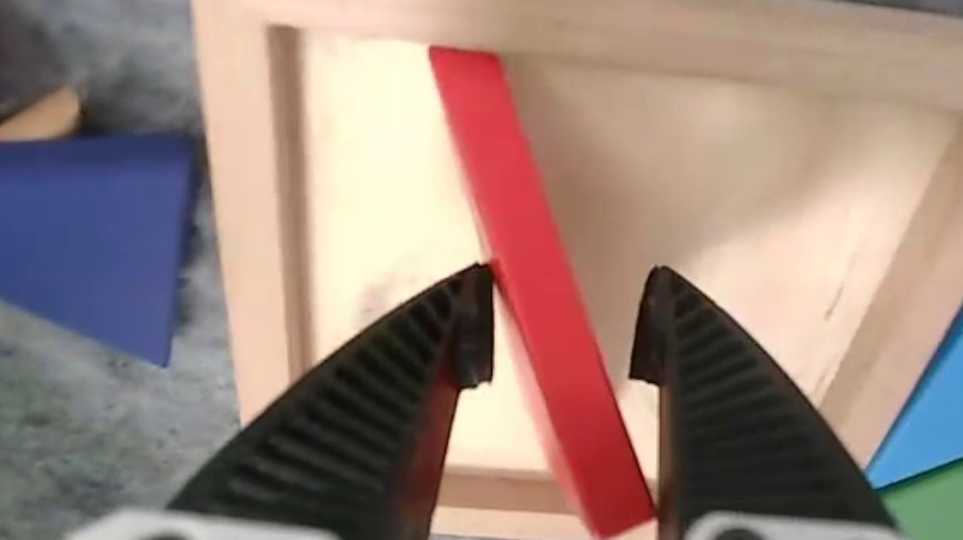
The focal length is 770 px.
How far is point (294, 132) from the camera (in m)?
0.123
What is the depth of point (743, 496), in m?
0.080
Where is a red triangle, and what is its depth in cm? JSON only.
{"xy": [505, 169], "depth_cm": 10.9}
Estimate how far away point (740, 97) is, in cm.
11.9
